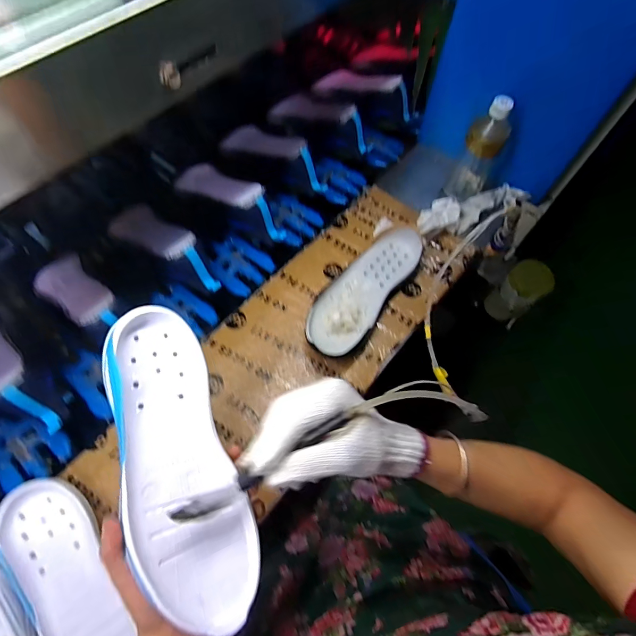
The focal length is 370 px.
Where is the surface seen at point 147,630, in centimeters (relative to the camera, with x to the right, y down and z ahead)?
(-14.1, 25.9, 30.9)

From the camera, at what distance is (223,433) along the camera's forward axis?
513mm

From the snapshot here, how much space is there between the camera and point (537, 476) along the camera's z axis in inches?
14.68

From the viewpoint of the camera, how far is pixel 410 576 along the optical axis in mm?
440

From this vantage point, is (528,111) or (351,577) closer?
(351,577)

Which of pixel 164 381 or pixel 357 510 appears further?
pixel 357 510

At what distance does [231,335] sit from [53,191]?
0.498m

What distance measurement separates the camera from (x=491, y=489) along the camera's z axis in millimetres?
362

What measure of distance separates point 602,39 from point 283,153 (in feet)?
1.600

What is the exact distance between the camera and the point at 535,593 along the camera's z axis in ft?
2.289

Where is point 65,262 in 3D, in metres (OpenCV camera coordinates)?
(-0.413, -0.091, 0.612)

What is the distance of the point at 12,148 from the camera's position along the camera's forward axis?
48.2cm

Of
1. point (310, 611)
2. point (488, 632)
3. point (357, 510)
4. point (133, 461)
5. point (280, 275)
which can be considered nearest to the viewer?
point (488, 632)

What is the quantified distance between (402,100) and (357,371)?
24.02 inches

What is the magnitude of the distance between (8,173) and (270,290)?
1.242ft

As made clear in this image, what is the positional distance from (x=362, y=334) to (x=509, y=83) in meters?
0.499

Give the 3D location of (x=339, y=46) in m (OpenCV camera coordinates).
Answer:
(0.057, -0.739, 1.017)

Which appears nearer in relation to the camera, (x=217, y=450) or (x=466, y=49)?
(x=217, y=450)

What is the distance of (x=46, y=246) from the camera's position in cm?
73.8

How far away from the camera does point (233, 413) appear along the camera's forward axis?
52.5 centimetres

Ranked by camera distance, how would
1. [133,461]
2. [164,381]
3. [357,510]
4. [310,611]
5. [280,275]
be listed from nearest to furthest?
[133,461], [164,381], [310,611], [357,510], [280,275]

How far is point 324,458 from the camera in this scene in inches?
11.70

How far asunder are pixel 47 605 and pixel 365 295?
53.2 centimetres
